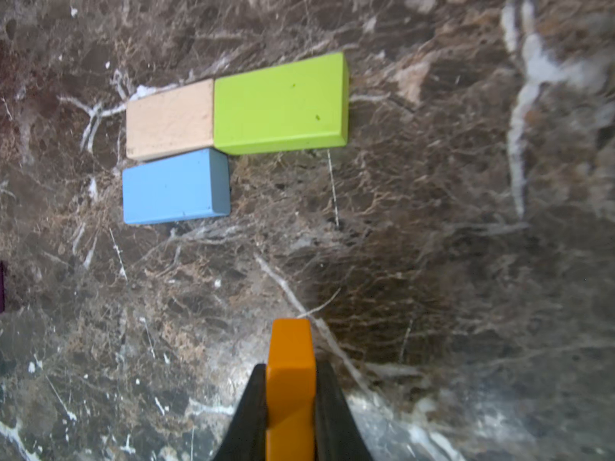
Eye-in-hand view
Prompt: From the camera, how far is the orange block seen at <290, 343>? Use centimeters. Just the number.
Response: 8.6

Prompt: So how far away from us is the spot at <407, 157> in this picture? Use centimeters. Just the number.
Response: 10.6

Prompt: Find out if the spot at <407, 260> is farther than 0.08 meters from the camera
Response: yes

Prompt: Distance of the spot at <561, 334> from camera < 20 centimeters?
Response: yes

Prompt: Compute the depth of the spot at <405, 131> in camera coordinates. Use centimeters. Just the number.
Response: 10.7

